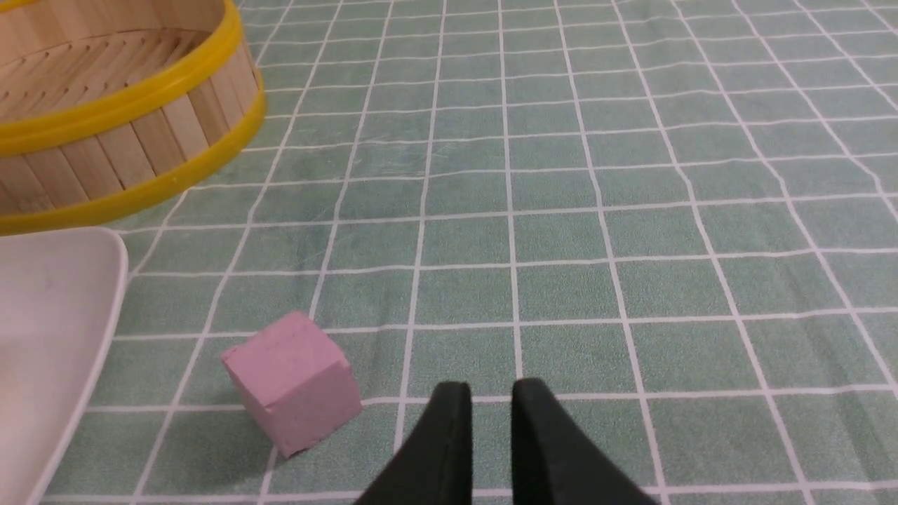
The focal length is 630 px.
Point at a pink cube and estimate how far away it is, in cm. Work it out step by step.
Pixel: (291, 381)
Edge pixels: (263, 329), (328, 434)
Size in pixels = √((328 - 263)² + (434 - 329)²) = 123 px
Physical size ≈ 4.7 cm
Depth = focal length × physical size / size in pixels = 630 × 4.7 / 123 = 24.1 cm
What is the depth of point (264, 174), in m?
0.390
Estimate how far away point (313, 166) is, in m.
0.393
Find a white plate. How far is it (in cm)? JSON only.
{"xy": [62, 337], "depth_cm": 28.8}
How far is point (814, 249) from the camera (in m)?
0.305
